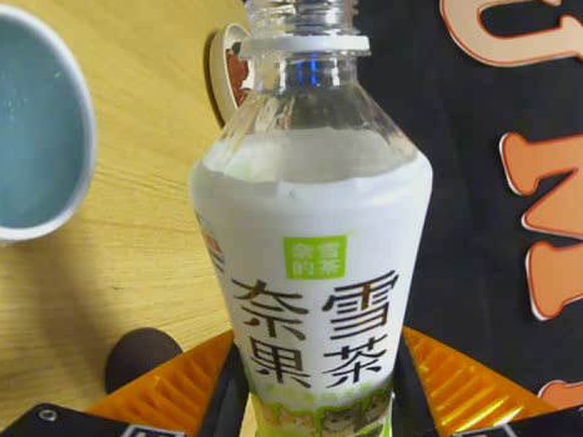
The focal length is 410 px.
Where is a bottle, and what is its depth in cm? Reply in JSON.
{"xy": [310, 177], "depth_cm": 7.9}
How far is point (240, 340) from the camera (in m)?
0.104
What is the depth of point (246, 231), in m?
0.081
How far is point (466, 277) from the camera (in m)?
0.554
